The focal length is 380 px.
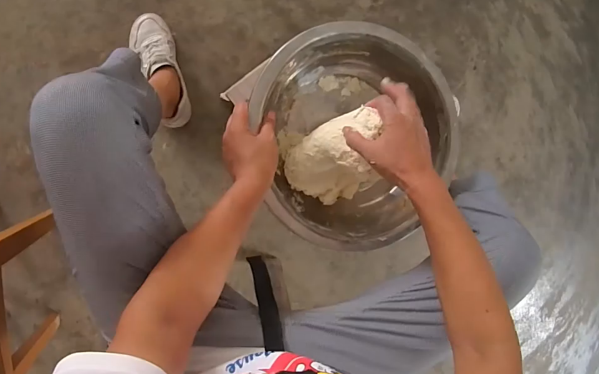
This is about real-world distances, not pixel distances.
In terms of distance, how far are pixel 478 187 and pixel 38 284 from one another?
38.07 inches

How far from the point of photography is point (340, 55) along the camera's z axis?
22.81 inches

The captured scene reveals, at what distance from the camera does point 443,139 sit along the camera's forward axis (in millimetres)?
591

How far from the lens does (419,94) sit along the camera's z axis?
600 mm

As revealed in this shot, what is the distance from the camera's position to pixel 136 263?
0.363 m

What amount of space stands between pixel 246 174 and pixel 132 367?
27.9 centimetres

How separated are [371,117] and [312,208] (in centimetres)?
20.9

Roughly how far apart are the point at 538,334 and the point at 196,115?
4.508 feet

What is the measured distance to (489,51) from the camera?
894mm

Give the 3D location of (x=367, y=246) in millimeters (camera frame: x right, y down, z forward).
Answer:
(105, 89, 574)

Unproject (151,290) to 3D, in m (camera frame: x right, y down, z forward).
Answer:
(-0.136, 0.097, 0.327)

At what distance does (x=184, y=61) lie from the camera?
2.450ft

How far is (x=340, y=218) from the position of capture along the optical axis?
62.1 cm

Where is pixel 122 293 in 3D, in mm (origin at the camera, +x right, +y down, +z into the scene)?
(-190, 116, 373)

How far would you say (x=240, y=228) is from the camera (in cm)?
43.1

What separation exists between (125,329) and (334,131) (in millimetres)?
362

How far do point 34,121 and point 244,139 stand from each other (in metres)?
0.256

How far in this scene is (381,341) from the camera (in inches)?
18.00
